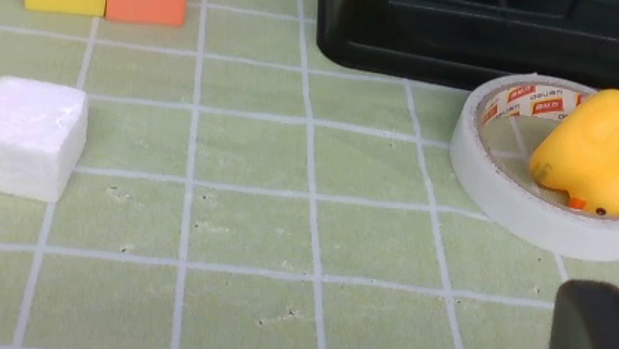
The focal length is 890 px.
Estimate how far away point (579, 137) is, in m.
0.375
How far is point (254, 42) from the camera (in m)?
0.444
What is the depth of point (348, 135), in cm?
40.2
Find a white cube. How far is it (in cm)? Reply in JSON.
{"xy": [27, 132], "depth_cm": 32.8}
